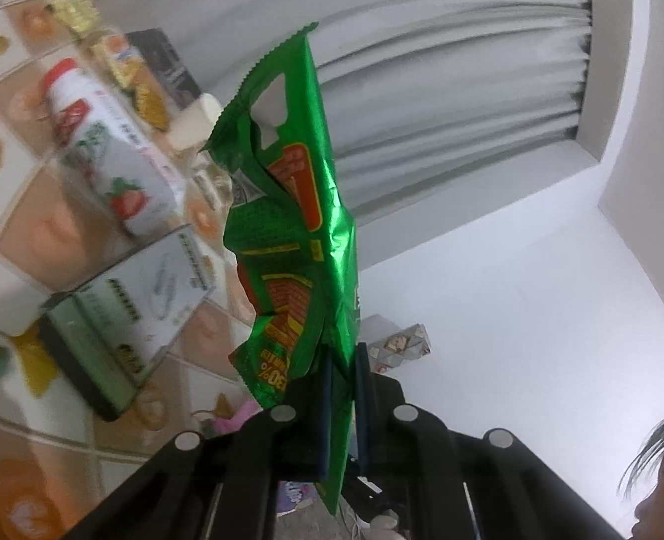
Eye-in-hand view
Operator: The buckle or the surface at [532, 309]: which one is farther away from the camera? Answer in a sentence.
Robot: I can't answer that: there isn't a buckle in the photo.
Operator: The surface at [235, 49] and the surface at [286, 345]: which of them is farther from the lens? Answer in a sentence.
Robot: The surface at [235, 49] lies farther out.
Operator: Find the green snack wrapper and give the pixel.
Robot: [288, 225]
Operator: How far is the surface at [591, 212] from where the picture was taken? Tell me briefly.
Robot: About 178 centimeters from the camera.
